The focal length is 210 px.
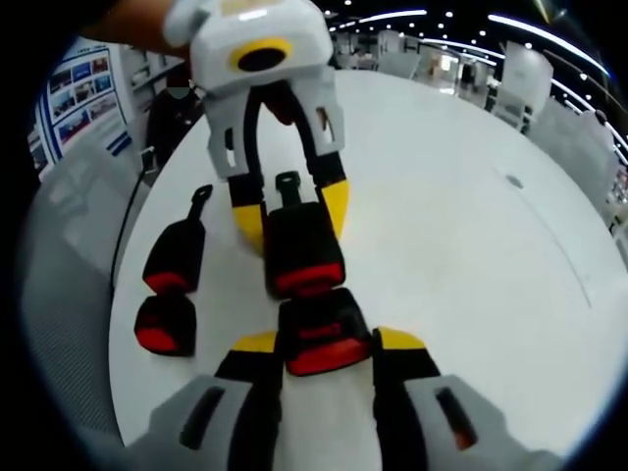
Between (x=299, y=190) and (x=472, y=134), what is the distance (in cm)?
44.8

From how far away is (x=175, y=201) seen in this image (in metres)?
0.237

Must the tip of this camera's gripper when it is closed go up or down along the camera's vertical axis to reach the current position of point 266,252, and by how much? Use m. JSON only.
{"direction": "up", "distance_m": 0.053}

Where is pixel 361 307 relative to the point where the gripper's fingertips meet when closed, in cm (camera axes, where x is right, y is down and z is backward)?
(2.4, -1.5, -1.3)

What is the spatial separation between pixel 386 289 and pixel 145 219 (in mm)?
323

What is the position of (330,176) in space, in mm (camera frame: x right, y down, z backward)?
(6, -46, -142)

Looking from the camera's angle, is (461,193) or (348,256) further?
(461,193)

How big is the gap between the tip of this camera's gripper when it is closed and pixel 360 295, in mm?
38

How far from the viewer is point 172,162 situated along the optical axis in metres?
0.333

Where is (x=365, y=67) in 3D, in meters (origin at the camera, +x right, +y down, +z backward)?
(1.122, -4.387, -3.783)

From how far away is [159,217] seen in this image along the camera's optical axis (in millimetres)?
221

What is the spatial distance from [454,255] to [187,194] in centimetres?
32.8

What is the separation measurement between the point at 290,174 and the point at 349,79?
898 mm

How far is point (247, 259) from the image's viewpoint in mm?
170

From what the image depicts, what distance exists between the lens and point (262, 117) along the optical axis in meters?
0.421

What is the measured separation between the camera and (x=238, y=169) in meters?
0.125

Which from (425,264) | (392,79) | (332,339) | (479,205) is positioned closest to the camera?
(332,339)

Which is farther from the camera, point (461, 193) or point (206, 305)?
point (461, 193)

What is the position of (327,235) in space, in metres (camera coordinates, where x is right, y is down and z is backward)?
(0.004, -0.003, -0.142)

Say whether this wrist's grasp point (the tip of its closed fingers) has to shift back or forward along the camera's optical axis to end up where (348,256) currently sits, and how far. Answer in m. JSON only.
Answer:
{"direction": "forward", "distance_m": 0.040}

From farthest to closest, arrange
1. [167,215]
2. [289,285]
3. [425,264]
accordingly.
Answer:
[167,215]
[425,264]
[289,285]

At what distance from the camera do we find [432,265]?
154 millimetres

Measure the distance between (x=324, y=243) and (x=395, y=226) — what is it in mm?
82

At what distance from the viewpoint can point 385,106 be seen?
0.435 m

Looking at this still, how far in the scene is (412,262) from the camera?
0.518ft

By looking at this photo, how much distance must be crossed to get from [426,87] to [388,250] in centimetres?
111.3

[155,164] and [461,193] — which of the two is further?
[155,164]
